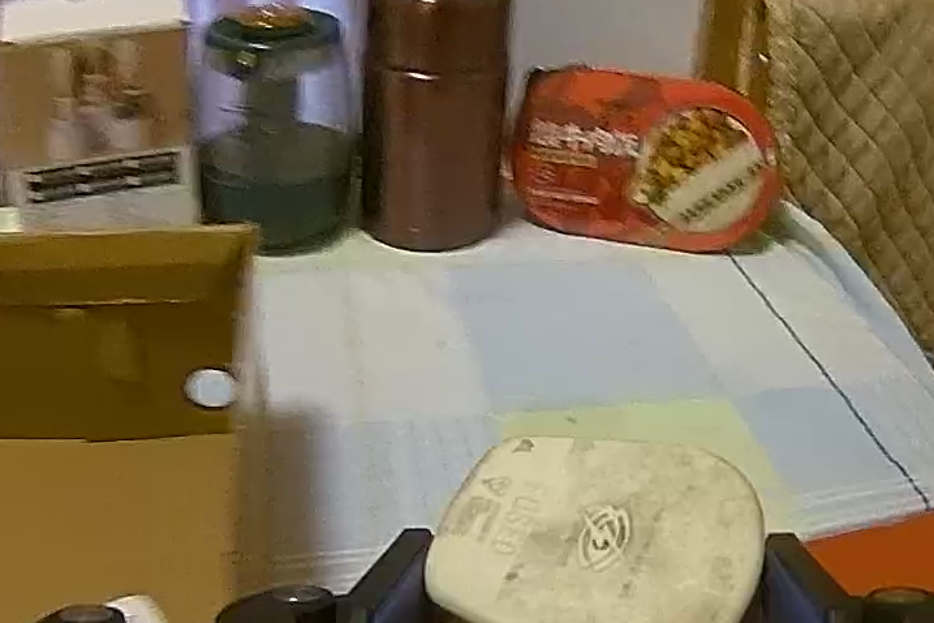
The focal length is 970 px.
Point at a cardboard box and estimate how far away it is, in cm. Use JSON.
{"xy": [89, 72], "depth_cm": 54.8}
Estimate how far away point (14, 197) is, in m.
0.561
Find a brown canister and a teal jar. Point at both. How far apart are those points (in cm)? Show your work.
Brown canister: pixel (435, 25), depth ≈ 64.3 cm
Teal jar: pixel (276, 171), depth ≈ 65.2 cm
Offset across the image ≈ 15.1 cm
Depth offset = 65.2 - 64.3 = 0.9 cm
Total distance = √(offset across the image² + depth offset²) = √(15.1² + 0.9²) = 15.1 cm
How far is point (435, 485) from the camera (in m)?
0.503
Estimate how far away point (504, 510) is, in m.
0.139
